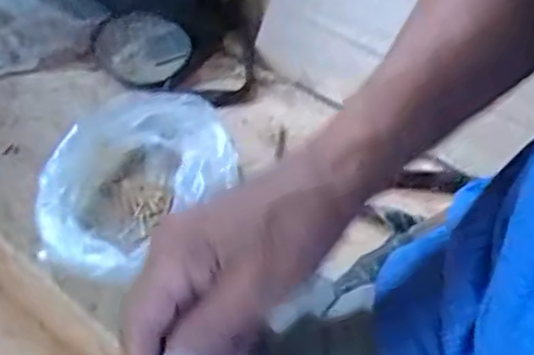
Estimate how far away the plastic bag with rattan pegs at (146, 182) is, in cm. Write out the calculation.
Opposite edges: (41, 257), (208, 103)
Actual size ≈ 17.7 cm
Size in the image = √((208 - 41)² + (257 - 103)²) = 227 px
Focal length ≈ 640 px
Depth = focal length · actual size / size in the image = 640 · 17.7 / 227 = 49.9 cm
